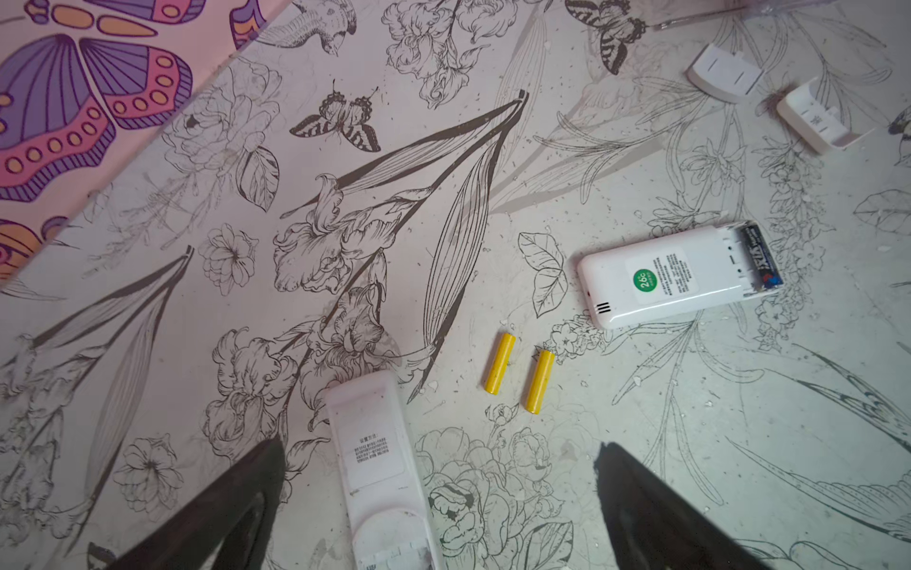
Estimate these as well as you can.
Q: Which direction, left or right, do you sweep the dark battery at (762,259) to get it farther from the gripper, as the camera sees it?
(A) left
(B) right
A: (B)
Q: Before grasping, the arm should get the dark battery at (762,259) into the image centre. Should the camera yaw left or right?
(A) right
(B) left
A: (A)
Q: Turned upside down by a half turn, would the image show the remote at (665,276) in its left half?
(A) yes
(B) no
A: (A)
